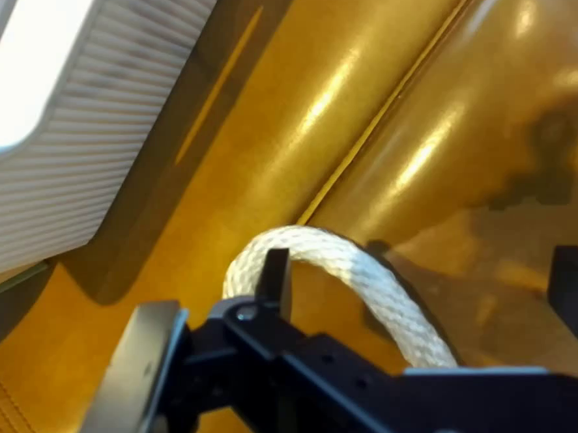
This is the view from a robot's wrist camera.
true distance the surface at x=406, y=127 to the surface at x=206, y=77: 11.9 cm.
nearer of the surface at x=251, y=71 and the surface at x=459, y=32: The surface at x=459, y=32.
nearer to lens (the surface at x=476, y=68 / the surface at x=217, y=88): The surface at x=476, y=68.
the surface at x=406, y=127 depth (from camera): 23.5 cm.
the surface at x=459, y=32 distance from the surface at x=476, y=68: 1.9 cm.
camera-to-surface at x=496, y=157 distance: 22.3 cm.
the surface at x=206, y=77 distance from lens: 27.7 cm.
